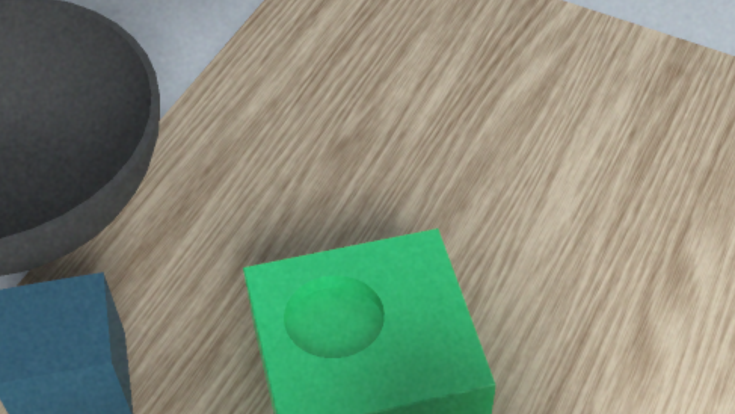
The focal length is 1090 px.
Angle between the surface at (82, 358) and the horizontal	1 degree
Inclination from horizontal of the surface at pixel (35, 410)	90 degrees
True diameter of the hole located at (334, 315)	3.4 cm
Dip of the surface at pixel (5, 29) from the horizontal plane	70 degrees
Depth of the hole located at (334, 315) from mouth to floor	0.7 cm
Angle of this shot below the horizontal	50 degrees
